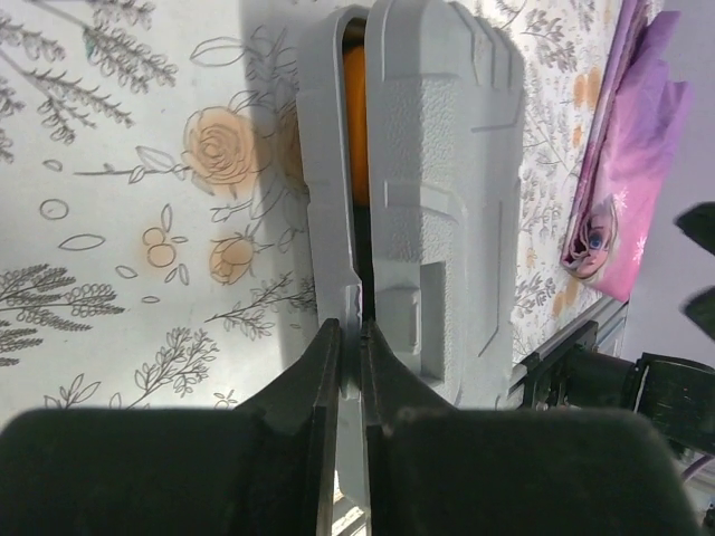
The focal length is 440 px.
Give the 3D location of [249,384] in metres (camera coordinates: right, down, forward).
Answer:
(-0.044, 0.045, 0.174)

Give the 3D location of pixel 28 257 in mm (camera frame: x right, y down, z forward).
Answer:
(-88, -4, 114)

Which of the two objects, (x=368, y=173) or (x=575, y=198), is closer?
(x=368, y=173)

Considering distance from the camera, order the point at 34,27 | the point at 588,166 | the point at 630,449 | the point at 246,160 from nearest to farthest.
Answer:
the point at 630,449
the point at 34,27
the point at 246,160
the point at 588,166

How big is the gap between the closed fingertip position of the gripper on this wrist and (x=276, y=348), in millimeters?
47

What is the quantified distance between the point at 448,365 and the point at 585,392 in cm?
36.5

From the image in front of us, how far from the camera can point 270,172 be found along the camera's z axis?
16.5 centimetres

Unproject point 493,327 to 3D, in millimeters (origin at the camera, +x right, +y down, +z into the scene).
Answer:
(61, 25, 199)

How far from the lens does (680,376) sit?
1.264 feet

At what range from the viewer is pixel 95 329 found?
12.9 centimetres

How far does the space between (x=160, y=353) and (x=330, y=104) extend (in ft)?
0.322

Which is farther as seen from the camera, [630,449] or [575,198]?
[575,198]

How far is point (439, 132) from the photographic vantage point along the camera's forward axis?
0.420 feet

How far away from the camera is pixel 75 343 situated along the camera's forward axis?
0.413 ft

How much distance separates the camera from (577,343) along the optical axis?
47.8 cm

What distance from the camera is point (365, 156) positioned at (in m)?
0.136

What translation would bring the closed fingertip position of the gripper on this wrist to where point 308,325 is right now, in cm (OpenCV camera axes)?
(-1.9, 0.4, 4.4)

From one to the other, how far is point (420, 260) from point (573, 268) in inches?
13.58

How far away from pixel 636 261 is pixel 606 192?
16.0cm

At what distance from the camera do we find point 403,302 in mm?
143

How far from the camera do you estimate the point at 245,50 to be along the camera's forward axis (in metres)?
0.148

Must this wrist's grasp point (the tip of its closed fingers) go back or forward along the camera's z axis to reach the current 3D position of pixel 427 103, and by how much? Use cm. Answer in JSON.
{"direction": "back", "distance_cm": 2.7}

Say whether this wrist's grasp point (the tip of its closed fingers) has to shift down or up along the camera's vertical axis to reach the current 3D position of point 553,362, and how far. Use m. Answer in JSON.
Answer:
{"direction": "down", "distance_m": 0.069}

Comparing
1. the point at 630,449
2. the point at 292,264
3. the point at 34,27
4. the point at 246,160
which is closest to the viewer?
the point at 630,449

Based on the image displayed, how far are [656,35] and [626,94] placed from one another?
0.068 metres

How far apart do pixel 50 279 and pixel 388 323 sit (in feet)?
0.328

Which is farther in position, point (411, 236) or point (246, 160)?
point (246, 160)
